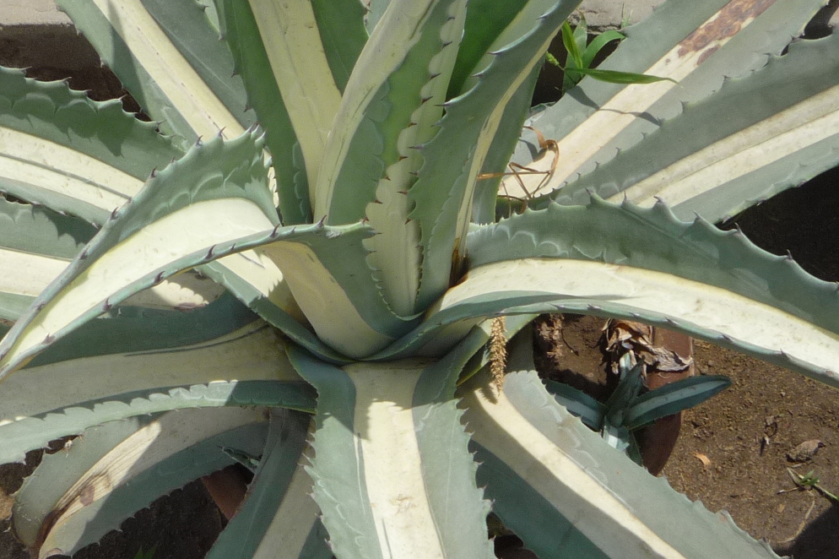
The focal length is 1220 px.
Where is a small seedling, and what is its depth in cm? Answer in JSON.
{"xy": [592, 56], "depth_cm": 88.4}
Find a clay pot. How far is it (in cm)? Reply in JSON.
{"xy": [506, 550], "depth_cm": 84.0}
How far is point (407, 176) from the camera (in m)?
0.57
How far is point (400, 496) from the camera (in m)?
0.62
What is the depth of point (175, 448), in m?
0.79
